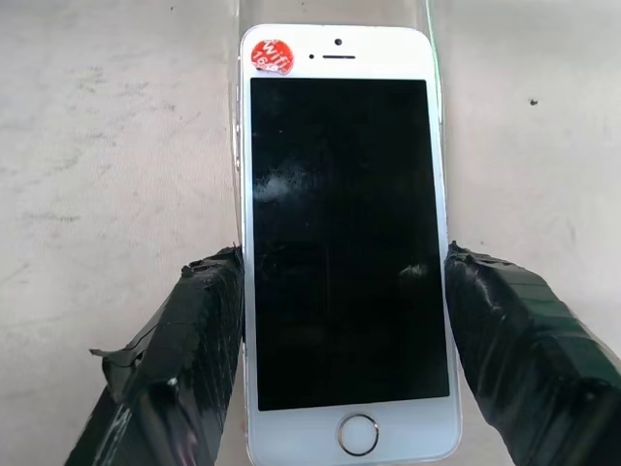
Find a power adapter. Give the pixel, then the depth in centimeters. I don't see a power adapter.
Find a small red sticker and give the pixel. x=273, y=56
